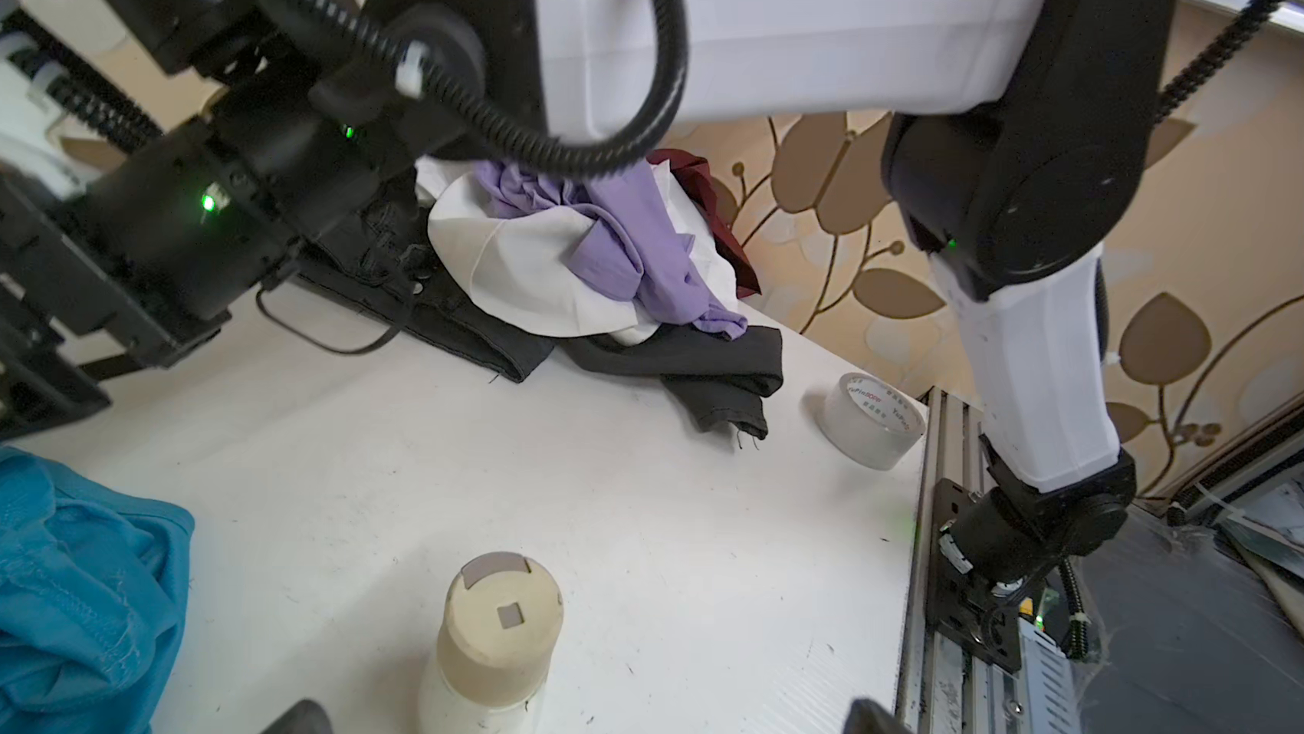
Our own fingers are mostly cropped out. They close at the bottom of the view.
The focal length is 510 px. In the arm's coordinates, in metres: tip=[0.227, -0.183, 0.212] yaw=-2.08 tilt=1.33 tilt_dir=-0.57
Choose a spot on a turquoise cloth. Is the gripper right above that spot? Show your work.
Turquoise cloth: pixel (21, 573)
Going straight down, the gripper lands: below the image
Gap right in the image ~ -0.216 m
Gap up in the image ~ 0.096 m
Image right, in the arm's axes = (cos(yaw), sin(yaw)) = (cos(-2.08), sin(-2.08)) = (-0.487, -0.873)
Image up, in the arm's axes = (-sin(yaw), cos(yaw)) = (0.873, -0.487)
Move = gap right * image right + gap up * image up = -0.216 * (-0.487, -0.873) + 0.096 * (0.873, -0.487) = (0.189, 0.142) m
Goal = tip + move = (0.227, -0.183) + (0.189, 0.142) = (0.416, -0.041) m
Length of the move = sqrt(0.189**2 + 0.142**2) = 0.236 m
Lined up (within 0.02 m)? 0.236 >= 0.02, so no
